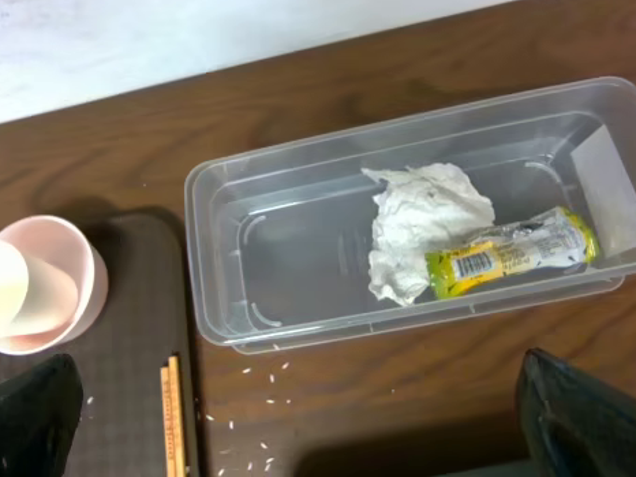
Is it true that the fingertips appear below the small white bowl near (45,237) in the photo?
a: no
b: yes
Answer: b
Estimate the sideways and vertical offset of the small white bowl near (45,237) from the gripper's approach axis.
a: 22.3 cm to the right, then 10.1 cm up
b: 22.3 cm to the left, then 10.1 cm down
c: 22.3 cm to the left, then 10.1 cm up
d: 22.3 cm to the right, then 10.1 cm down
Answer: b
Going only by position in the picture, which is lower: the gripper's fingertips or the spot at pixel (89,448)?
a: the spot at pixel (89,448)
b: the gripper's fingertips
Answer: a
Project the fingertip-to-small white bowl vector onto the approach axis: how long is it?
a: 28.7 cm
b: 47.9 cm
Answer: a
